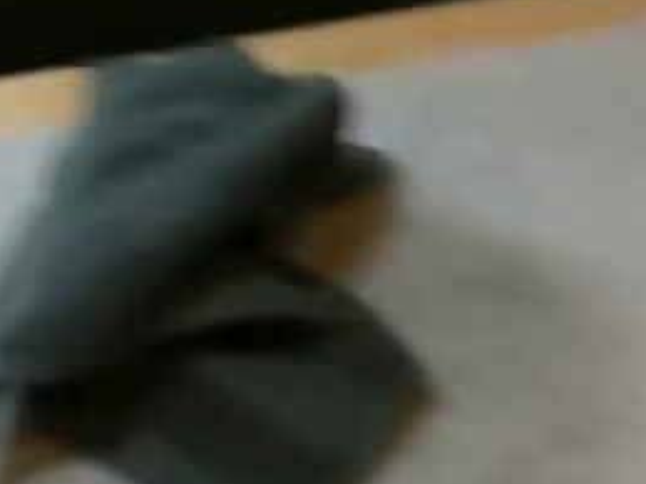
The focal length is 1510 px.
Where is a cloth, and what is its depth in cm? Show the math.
Pixel: (145, 331)
Edge pixels: (14, 249), (383, 328)
Span in the image = sqrt((383 - 14)^2 + (328 - 249)^2) = 377 px
Actual span: about 13.0 cm
Depth = focal length * actual span / span in the image = 1510 * 13.0 / 377 = 52.1 cm
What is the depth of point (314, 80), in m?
0.538
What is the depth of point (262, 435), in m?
0.490
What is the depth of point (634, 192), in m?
0.556
